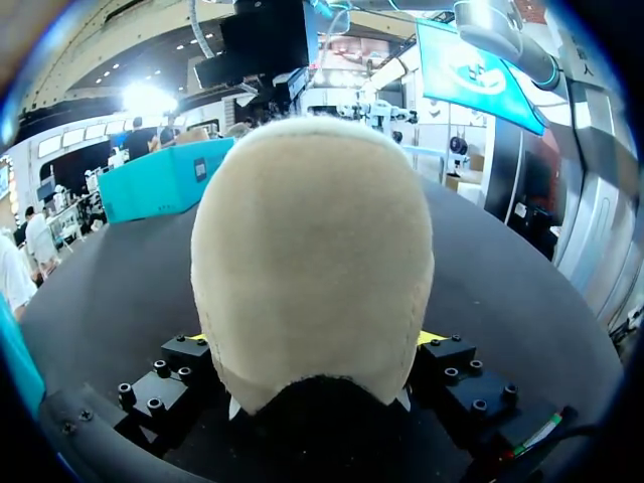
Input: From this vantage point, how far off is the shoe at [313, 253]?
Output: Roughly 4.6 cm.
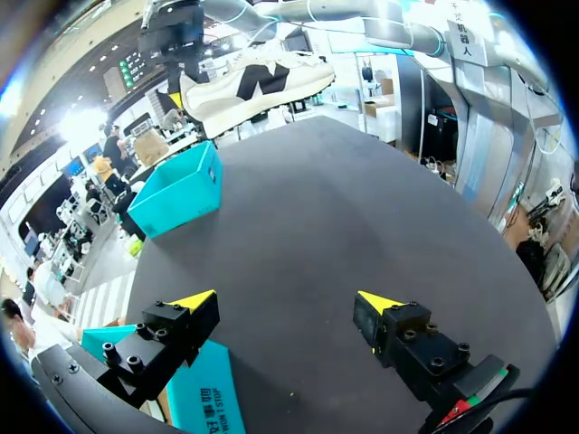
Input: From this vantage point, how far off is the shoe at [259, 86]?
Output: Roughly 23.9 cm.
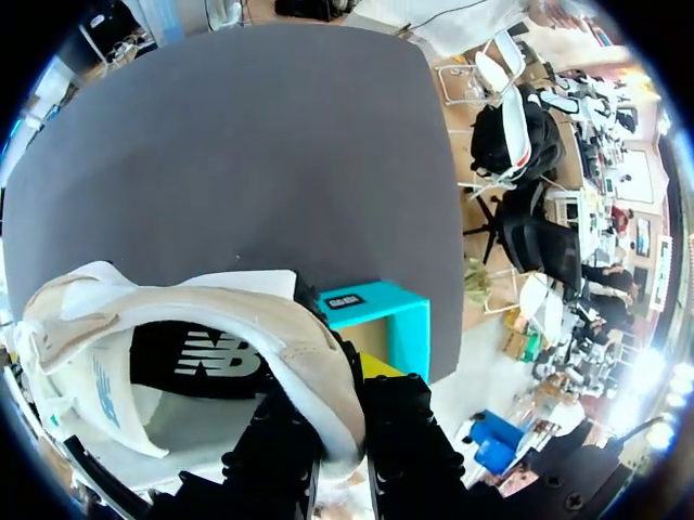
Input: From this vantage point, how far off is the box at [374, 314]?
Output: Roughly 29.7 cm.
